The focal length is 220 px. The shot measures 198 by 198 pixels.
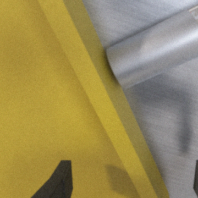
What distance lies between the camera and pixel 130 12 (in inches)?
4.19

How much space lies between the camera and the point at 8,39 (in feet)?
0.380

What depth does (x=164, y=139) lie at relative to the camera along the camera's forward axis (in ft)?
0.438

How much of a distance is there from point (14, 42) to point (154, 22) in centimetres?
7.0

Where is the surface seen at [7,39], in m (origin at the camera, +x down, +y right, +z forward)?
(-0.029, -0.046, 0.116)

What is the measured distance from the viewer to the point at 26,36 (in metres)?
0.114

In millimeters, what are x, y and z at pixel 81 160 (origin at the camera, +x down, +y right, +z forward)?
(39, -11, 143)

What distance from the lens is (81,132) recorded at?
13.4 cm

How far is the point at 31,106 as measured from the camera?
0.427 ft

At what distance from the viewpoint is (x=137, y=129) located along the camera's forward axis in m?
0.122

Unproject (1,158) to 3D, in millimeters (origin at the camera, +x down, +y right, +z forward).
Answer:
(38, -62, 148)

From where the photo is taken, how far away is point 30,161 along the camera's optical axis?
14.7cm

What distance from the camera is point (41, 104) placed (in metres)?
0.129

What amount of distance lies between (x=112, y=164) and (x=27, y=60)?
0.079 metres
